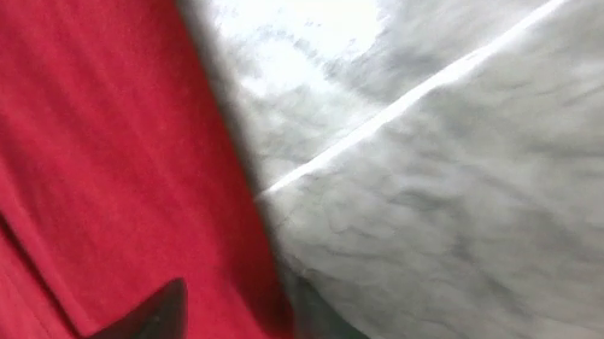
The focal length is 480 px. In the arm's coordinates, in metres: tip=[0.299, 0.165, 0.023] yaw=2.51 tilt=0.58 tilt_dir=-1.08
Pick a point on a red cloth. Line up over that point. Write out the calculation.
Red cloth: pixel (44, 134)
Going straight down, the gripper lands at: (247, 280)
Error right in the image ≈ -0.086 m
Error up in the image ≈ 0.031 m
Image right, in the arm's axes = (cos(yaw), sin(yaw)) = (cos(2.51), sin(2.51)) = (-0.807, 0.590)
Image up, in the arm's axes = (-sin(yaw), cos(yaw)) = (-0.590, -0.807)
Move = error right × image right + error up × image up = -0.086 × (-0.807, 0.590) + 0.031 × (-0.590, -0.807) = (0.051, -0.076) m
Target = tip + move = (0.299, 0.165) + (0.051, -0.076) = (0.350, 0.089) m
Length of the move = √(0.051² + (-0.076)²) = 0.092 m
Already lined up (within 0.02 m)? 0.092 ≥ 0.02, so no
